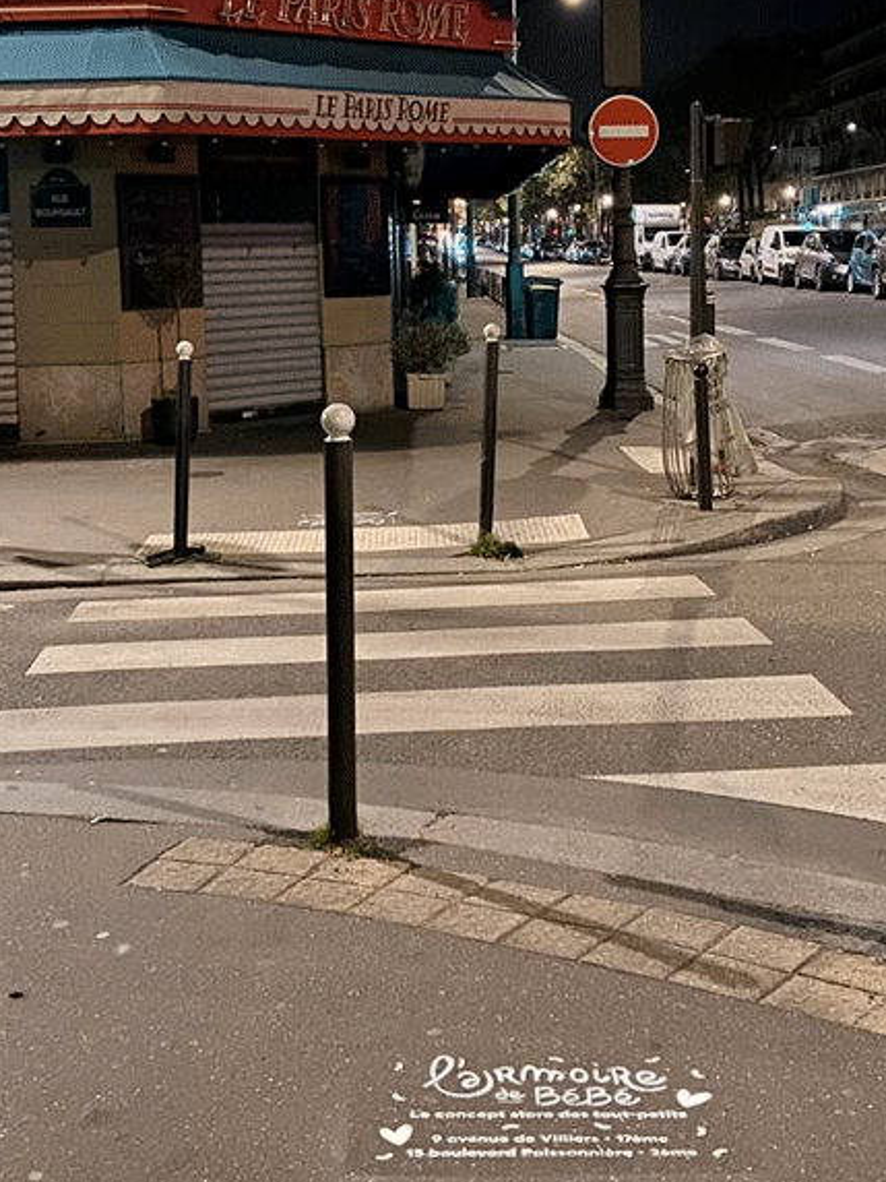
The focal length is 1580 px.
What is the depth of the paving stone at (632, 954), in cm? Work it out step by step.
Edges: (583, 958), (696, 950)
Real size ≈ 28.1 cm
Size in the image = √((696 - 583)² + (958 - 950)²) = 113 px
Depth = focal length × real size / size in the image = 1580 × 28.1 / 113 = 392.9 cm
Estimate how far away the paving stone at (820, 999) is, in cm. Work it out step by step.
Edges: (777, 989), (868, 1011)
Real size ≈ 21.7 cm
Size in the image = √((868 - 777)² + (1011 - 989)²) = 94 px
Depth = focal length × real size / size in the image = 1580 × 21.7 / 94 = 364.7 cm
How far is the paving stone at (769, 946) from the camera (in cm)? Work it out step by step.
Edges: (709, 951), (816, 947)
Real size ≈ 26.8 cm
Size in the image = √((816 - 709)² + (951 - 947)²) = 107 px
Depth = focal length × real size / size in the image = 1580 × 26.8 / 107 = 395.7 cm
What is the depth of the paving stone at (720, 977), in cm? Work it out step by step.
Edges: (680, 970), (772, 989)
Real size ≈ 22.6 cm
Size in the image = √((772 - 680)² + (989 - 970)²) = 94 px
Depth = focal length × real size / size in the image = 1580 × 22.6 / 94 = 379.9 cm
